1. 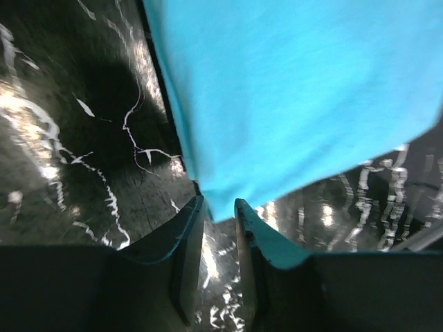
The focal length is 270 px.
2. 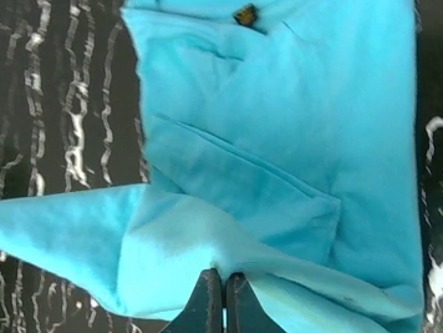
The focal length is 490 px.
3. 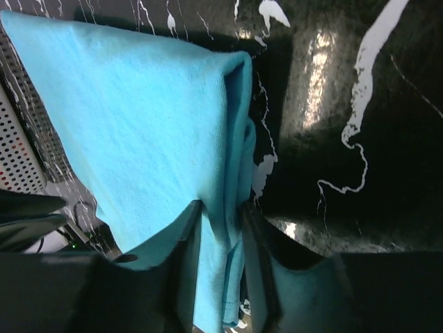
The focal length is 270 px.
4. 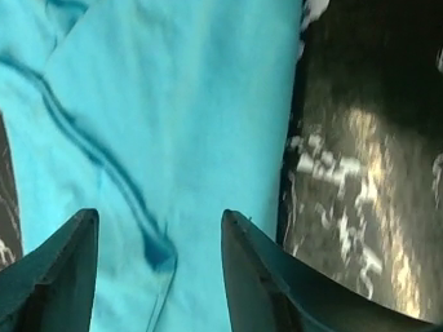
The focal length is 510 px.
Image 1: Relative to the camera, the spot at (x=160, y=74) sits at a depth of 5.6 in.
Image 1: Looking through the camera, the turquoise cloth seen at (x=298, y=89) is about 6.0 in away.
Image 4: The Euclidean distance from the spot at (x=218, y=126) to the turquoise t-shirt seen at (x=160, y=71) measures 1.4 in.
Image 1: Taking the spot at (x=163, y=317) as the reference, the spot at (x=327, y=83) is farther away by 3.5 in.
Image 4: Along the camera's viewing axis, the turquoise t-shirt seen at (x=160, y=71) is 8.4 in out.
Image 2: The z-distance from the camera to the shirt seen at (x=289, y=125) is 12.8 in.
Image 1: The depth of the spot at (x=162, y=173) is 6.6 in.
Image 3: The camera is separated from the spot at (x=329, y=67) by 3.6 in.
